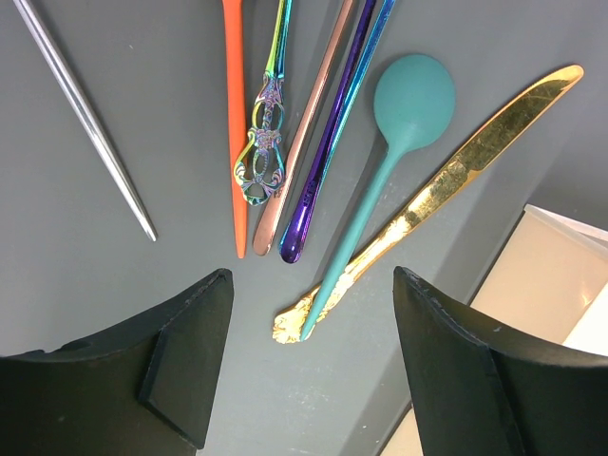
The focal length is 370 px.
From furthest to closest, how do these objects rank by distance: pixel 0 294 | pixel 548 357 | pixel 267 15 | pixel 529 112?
pixel 0 294, pixel 529 112, pixel 267 15, pixel 548 357

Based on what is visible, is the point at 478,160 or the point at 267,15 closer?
the point at 267,15

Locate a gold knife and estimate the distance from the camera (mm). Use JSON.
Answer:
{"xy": [475, 152], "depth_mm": 200}

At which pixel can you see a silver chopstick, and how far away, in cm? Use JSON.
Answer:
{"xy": [85, 119], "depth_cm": 17.9}

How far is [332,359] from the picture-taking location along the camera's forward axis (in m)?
0.256

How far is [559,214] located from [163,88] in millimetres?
232

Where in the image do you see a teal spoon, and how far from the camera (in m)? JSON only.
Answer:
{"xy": [413, 100], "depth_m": 0.178}

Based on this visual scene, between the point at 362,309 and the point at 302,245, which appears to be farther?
the point at 362,309

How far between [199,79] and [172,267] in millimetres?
108

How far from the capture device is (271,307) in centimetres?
23.6

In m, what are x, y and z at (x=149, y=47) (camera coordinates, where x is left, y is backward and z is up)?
(0.075, -0.172, 0.085)

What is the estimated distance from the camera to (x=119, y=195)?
0.200 metres

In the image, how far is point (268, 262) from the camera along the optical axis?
222 mm

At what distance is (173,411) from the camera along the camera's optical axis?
88 mm

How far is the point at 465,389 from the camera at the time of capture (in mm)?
77

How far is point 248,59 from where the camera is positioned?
176 mm

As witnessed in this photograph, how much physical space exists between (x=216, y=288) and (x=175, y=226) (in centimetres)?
9.9

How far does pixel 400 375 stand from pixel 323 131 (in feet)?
0.602

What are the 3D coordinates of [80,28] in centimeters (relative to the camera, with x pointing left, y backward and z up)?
(10.4, -16.8, 9.1)

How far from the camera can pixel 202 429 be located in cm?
11.1
